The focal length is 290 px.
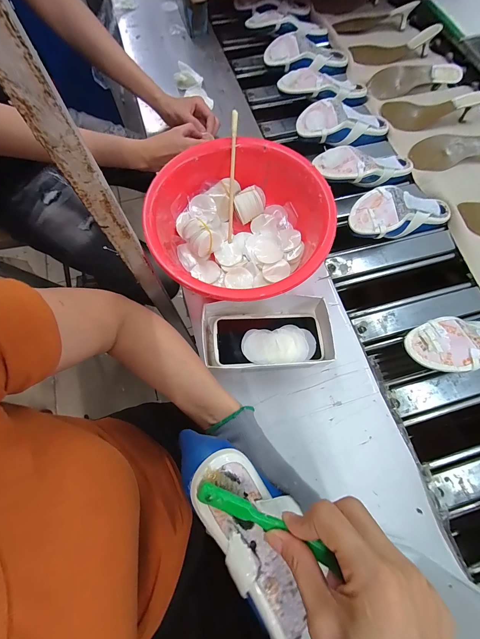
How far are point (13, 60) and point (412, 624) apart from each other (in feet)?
1.292

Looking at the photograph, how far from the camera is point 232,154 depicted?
18.95 inches

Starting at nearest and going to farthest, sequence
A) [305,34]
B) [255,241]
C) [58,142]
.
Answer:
[58,142]
[255,241]
[305,34]

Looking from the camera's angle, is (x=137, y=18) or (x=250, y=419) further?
(x=137, y=18)

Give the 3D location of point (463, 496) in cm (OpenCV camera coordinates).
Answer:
(33.0, 26.1, 42.4)

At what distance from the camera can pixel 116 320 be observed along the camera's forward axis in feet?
0.983

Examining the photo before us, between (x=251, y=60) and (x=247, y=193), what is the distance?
0.586m

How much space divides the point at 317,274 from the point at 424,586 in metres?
0.424

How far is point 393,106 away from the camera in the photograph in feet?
2.321

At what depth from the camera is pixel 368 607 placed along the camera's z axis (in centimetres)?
14.2

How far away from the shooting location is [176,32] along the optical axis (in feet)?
2.527

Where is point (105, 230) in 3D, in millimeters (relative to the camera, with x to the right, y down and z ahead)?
(-161, -107, 345)

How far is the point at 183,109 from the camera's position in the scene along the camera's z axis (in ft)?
1.877

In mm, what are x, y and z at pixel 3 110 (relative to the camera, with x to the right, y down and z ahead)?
(-338, -299, 413)

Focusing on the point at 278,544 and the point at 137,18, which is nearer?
the point at 278,544

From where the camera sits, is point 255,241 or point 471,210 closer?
point 255,241

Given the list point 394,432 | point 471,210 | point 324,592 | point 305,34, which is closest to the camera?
point 324,592

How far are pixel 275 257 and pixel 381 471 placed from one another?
0.358 meters

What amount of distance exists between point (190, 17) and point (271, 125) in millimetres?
373

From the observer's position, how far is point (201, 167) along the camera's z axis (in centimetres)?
49.3

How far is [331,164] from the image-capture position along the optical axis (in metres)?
0.580

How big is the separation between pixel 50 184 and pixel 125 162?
0.676 feet

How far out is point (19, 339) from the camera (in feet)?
0.607
